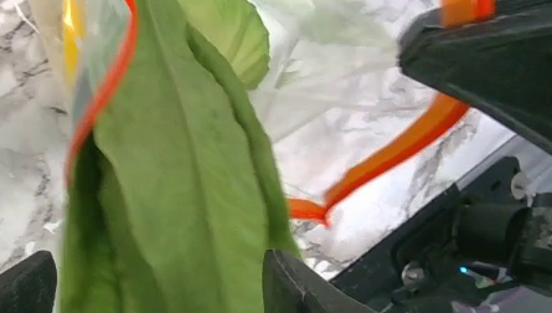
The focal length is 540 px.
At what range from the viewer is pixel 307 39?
0.46 meters

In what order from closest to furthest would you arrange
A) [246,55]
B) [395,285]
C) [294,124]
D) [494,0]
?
[494,0] → [246,55] → [294,124] → [395,285]

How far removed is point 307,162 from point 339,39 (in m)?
0.11

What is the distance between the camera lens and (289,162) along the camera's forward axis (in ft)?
1.51

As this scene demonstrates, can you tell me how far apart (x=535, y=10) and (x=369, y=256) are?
1.286ft

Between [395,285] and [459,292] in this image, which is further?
[459,292]

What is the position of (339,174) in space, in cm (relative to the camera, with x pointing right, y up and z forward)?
(5.4, -1.7, 49.3)

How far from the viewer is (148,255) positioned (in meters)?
0.17

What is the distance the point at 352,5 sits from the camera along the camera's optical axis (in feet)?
1.60

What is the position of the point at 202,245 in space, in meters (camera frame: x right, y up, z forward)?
(-0.024, -0.029, 0.171)

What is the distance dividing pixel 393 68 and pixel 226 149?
1.212ft

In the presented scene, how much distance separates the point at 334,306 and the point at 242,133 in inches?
3.88

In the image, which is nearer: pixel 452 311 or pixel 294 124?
pixel 294 124

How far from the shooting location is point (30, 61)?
1.081ft

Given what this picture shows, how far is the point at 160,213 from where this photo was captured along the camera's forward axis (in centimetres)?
17.4

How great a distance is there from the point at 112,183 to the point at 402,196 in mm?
402

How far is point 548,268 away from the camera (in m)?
0.48

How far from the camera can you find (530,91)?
0.551 ft

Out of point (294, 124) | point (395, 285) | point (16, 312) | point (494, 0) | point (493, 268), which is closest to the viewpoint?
point (16, 312)

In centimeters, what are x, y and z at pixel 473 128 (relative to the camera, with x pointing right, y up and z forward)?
(19.9, 2.7, 59.9)

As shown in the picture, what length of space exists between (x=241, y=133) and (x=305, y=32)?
28.8cm

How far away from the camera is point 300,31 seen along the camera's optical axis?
45.7 cm

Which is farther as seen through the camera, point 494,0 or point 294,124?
point 294,124
